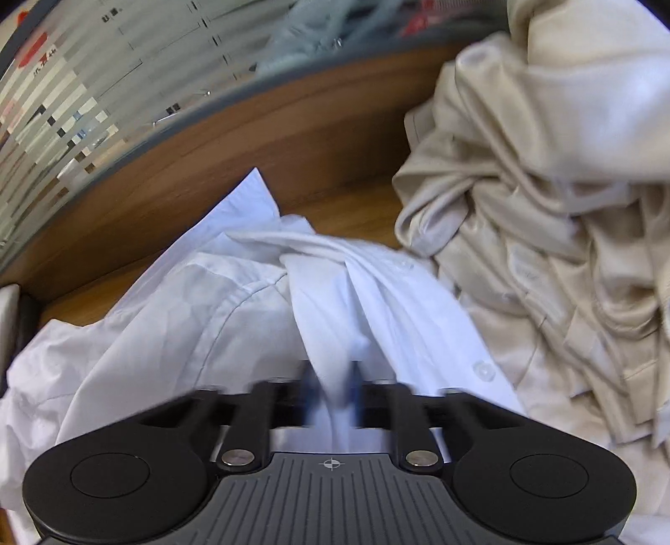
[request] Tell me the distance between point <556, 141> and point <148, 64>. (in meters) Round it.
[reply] 0.32
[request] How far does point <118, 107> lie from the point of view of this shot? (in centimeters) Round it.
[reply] 22
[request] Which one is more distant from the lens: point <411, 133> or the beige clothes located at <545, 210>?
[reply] point <411, 133>
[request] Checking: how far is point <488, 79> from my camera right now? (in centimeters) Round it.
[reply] 14
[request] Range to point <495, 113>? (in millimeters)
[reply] 147
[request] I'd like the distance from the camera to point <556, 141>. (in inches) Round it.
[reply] 5
